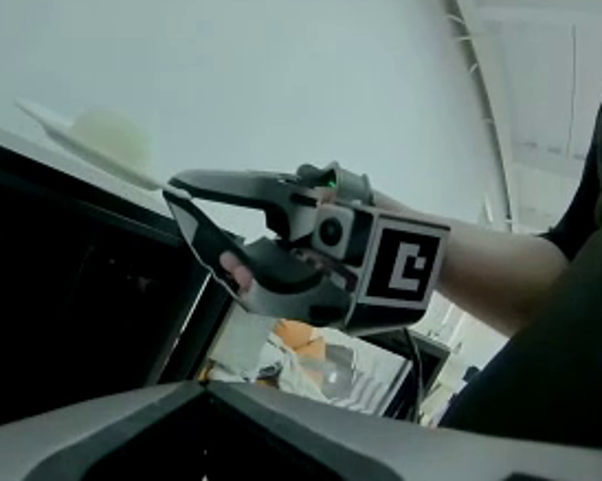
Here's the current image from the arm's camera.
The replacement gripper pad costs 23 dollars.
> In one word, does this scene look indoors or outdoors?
Indoors
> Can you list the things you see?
I see a grey and black gripper with a square marker, a person's arm, a pale flat item, a dark box-like opening, a pale wall and some clutter in the background.
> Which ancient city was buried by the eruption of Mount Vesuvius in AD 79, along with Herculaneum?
Pompeii
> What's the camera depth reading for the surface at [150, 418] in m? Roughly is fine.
0.08 m.
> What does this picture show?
A person's arm works a hand-held gripper with a black-and-white square marker on it, holding a pale, flat item beside a dark, box-like opening.
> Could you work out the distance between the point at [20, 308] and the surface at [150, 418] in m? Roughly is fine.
0.62 m.
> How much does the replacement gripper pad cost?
23 dollars
